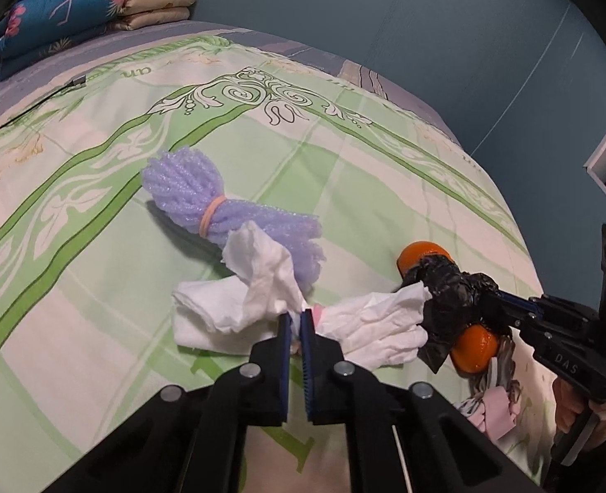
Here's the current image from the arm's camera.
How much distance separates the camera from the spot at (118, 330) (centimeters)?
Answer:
Around 10.2 centimeters.
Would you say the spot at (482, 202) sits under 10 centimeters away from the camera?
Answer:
No.
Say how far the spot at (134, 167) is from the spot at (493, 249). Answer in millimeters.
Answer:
roughly 442 millimeters
